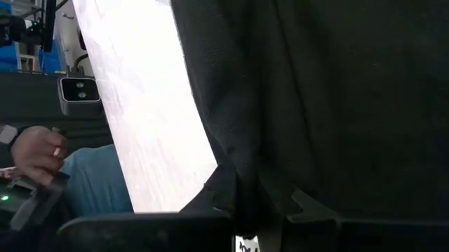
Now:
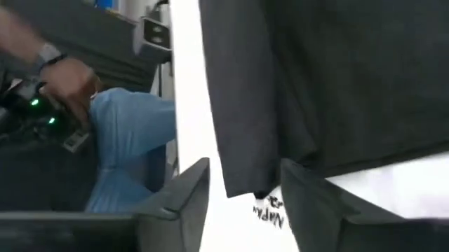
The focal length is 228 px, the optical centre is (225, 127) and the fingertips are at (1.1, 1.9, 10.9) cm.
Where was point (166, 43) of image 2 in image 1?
[92, 96]
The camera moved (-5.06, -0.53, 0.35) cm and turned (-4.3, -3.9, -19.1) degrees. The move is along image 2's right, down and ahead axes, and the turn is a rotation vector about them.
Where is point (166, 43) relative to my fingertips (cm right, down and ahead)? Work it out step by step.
Match in image 1: (92, 96)
Lens distortion: small
Without the rotation = (92, 96) rotated by (4.3, 3.9, 19.1) degrees = (129, 41)
Shift in x = 129 - 166 = -37 px
Pixels from centre = 129 - 225 = -96 px
Depth = (focal length * move right - pixels from centre * move ahead) / shift = (228 * (-5.06) - (-96) * 0.35) / (-37) = (-1153.68 - (-33.6)) / (-37) = -1120.08 / (-37) = 30.3 cm
Right of the camera = (x - centre x) * depth / focal length = (166 - 225) * 30.3 / 228 = -7.8 cm
Down from the camera = (y - centre y) * depth / focal length = (43 - 127) * 30.3 / 228 = -11.2 cm
From the fingertips = (right, down, depth) - fingertips = (-7.8, -11.2, 30.3) - (1.1, 1.9, 10.9) = (-8.9, -13.1, 19.4) cm
Between the fingers? no
